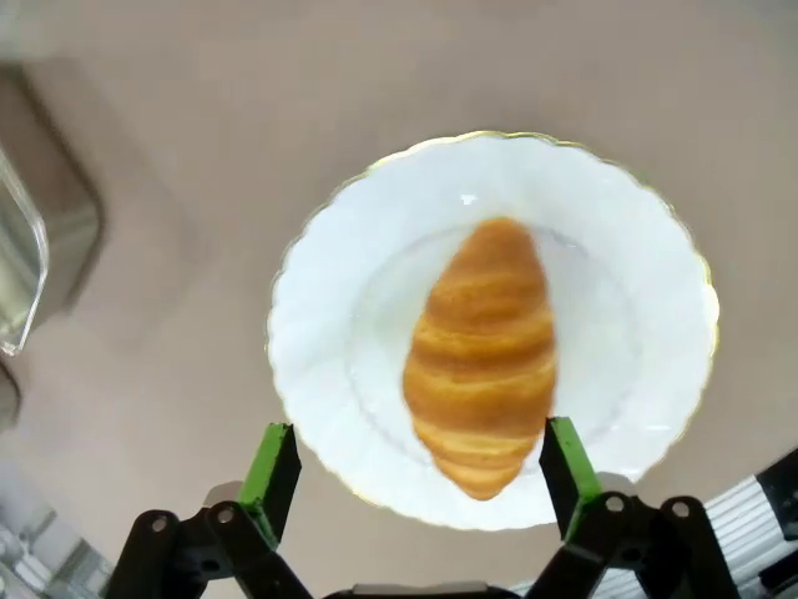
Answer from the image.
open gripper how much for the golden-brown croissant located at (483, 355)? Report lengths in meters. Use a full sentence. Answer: The physical width of the golden-brown croissant located at (483, 355) comes out to 0.065 m.
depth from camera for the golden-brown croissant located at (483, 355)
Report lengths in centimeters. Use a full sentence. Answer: Looking through the camera, the golden-brown croissant located at (483, 355) is about 17.0 cm away.
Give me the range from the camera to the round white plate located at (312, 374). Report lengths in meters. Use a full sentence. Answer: From the viewpoint of this photo, the round white plate located at (312, 374) is 0.226 m away.
